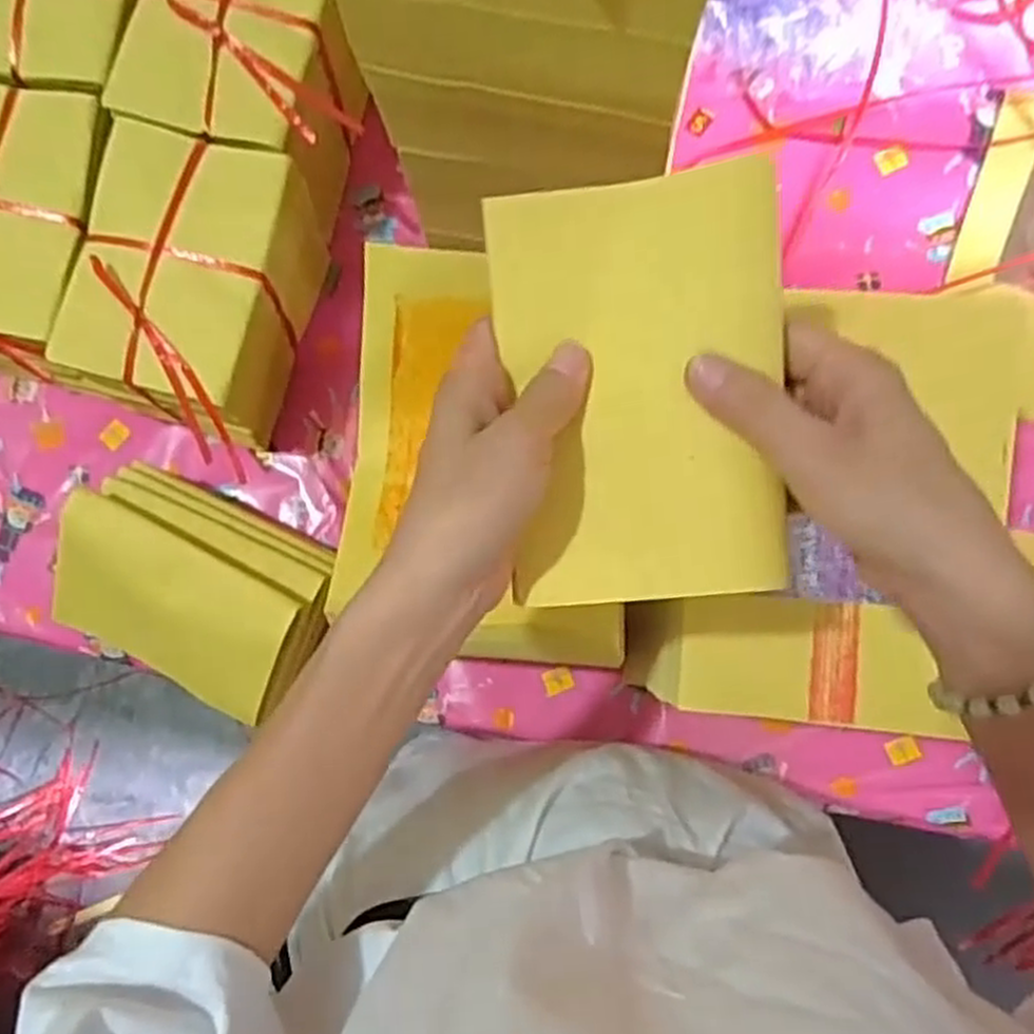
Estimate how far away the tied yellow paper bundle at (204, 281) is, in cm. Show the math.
Edge pixels: (248, 148), (171, 416)
Actual span: about 19.2 cm
Span in the image = sqrt((248 - 171)^2 + (416 - 148)^2) = 279 px
Focal length: about 830 px
Depth = focal length * actual span / span in the image = 830 * 19.2 / 279 = 57.1 cm
